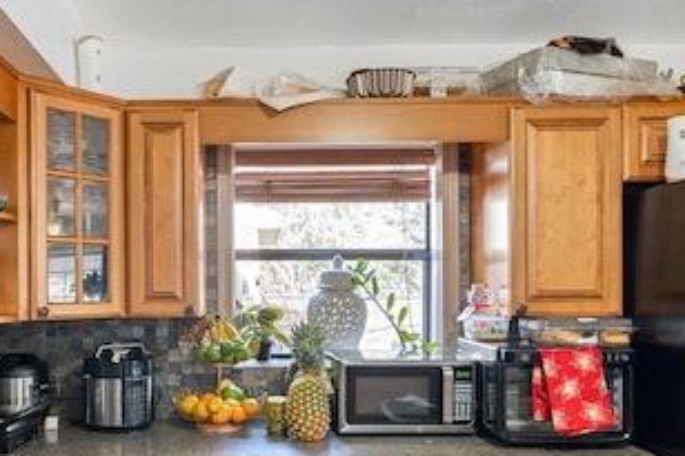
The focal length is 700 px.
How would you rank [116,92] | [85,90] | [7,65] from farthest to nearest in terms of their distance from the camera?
[116,92] → [85,90] → [7,65]

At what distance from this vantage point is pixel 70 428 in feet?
8.43

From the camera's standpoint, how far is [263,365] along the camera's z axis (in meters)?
2.94

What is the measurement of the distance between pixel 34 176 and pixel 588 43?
201 centimetres

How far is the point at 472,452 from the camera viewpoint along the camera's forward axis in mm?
2416

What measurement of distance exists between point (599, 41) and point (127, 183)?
5.88 feet

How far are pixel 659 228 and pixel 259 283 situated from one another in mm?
1561

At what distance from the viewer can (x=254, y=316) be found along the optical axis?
280 centimetres

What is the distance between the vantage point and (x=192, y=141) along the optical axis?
261 cm

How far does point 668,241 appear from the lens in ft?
8.19

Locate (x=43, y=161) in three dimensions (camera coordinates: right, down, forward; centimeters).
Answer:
(-100, -22, 223)

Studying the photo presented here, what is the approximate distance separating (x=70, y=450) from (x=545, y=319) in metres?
1.76

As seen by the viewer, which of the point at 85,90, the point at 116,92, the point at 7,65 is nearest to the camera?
the point at 7,65

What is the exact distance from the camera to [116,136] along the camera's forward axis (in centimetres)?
254

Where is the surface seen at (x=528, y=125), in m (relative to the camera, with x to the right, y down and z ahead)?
(0.65, -0.36, 2.73)

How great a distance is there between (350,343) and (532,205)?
887 mm

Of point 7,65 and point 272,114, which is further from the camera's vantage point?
point 272,114

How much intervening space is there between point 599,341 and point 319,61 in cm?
159

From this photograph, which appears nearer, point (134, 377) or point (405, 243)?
point (134, 377)

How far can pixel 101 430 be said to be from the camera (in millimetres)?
2487

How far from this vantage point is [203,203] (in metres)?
2.86

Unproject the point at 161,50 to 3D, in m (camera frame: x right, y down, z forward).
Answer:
(-0.80, -0.77, 3.03)
